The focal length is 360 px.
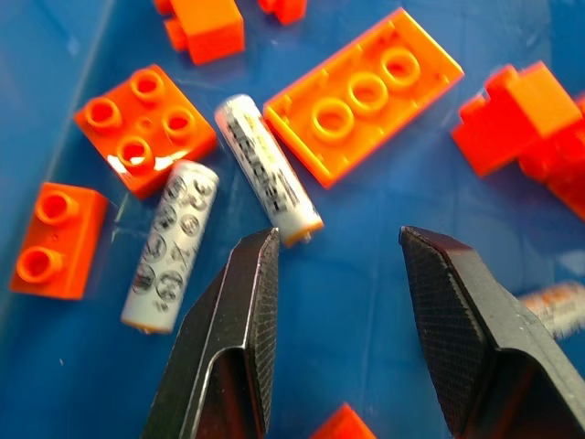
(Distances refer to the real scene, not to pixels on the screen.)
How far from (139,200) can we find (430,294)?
91 millimetres

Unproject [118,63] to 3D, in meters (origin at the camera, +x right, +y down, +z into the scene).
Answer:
(-0.060, -0.055, 0.126)

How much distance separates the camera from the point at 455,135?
13.1 cm

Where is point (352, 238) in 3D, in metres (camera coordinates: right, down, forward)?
(0.022, 0.006, 0.121)

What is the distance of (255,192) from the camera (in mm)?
122

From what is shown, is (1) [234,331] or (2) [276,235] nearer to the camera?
(1) [234,331]

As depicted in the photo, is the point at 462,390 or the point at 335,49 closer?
the point at 462,390

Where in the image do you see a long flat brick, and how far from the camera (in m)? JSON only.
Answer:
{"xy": [366, 91], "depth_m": 0.126}

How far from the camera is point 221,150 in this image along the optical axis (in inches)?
4.91

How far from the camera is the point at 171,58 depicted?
130 mm

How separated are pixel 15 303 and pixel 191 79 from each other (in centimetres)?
9.1

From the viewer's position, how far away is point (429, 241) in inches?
3.30

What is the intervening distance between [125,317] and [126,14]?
0.356ft

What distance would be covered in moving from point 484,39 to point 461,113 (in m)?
0.049

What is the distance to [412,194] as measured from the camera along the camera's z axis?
0.418ft

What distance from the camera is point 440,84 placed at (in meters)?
0.129

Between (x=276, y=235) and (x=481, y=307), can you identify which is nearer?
(x=481, y=307)

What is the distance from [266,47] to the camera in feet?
0.444
